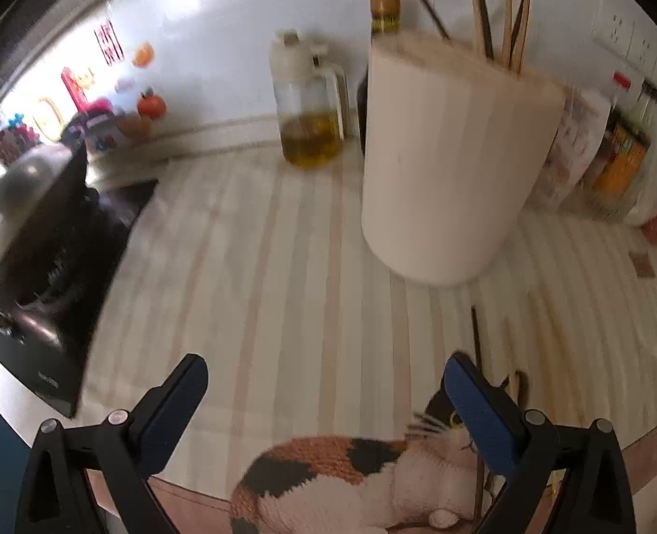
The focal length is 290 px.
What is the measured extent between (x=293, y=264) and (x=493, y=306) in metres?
0.209

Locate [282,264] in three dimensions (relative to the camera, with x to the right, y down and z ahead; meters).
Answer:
(-0.048, -0.002, 0.296)

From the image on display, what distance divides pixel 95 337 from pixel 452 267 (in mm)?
411

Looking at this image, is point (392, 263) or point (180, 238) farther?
point (180, 238)

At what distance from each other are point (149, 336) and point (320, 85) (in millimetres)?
342

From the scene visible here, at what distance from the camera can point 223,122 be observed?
15.67 inches

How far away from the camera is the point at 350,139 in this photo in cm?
40.1

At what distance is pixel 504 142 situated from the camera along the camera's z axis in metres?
0.127

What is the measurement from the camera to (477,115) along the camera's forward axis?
11.9 cm

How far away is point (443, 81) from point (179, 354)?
1.007ft

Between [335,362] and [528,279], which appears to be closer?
[335,362]

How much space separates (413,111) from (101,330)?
1.285 ft

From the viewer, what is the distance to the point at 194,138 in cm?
41.0

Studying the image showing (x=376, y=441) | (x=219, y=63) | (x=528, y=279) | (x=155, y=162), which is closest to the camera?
(x=376, y=441)

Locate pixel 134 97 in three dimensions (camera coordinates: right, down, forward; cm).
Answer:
(-31.9, -28.2, 33.2)

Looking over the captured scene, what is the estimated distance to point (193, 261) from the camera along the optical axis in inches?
12.18

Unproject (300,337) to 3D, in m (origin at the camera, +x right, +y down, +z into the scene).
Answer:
(-0.025, 0.064, 0.253)

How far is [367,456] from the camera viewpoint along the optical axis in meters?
0.193

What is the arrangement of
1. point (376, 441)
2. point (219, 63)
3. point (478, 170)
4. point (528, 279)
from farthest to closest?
1. point (219, 63)
2. point (528, 279)
3. point (376, 441)
4. point (478, 170)

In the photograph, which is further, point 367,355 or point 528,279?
point 528,279

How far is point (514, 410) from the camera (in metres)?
0.065

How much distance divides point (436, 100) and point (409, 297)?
0.601 feet

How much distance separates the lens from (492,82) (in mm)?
113
